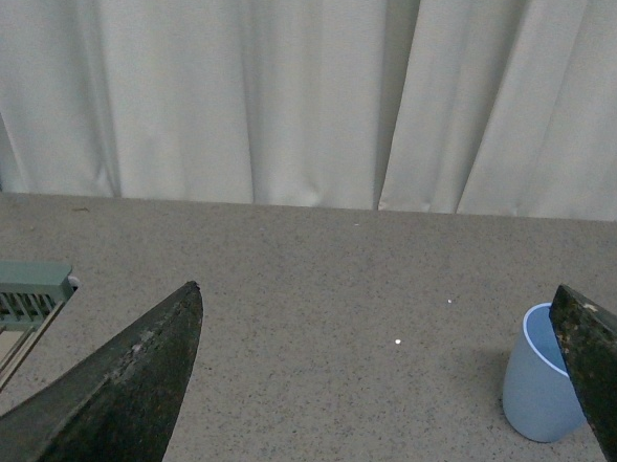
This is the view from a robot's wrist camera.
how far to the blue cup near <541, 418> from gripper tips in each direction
Right by 157 millimeters / down by 240 millimeters / forward by 132 millimeters

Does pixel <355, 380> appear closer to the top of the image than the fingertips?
No

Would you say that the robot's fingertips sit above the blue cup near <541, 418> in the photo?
Yes

